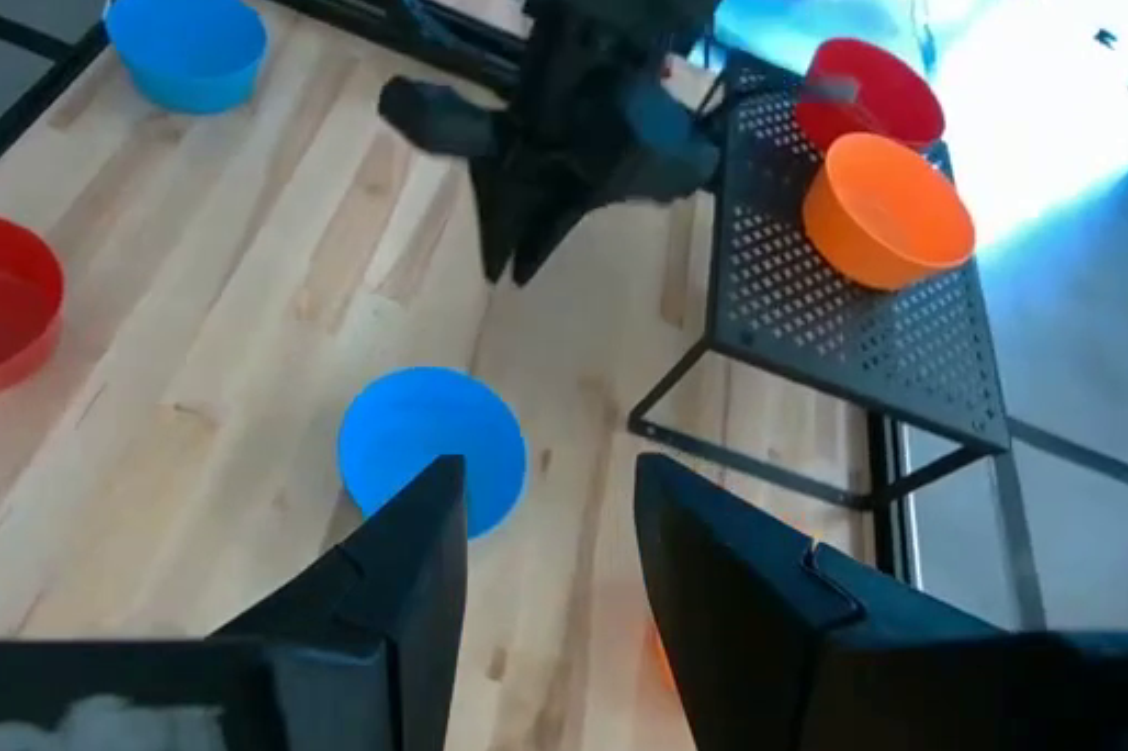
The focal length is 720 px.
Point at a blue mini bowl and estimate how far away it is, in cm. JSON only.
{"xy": [187, 36], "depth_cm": 59.9}
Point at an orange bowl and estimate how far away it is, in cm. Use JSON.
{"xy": [889, 229], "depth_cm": 51.4}
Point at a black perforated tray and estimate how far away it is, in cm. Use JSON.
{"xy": [885, 350], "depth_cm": 47.8}
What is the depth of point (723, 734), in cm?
7.9
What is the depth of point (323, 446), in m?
0.477
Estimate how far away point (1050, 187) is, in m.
2.693
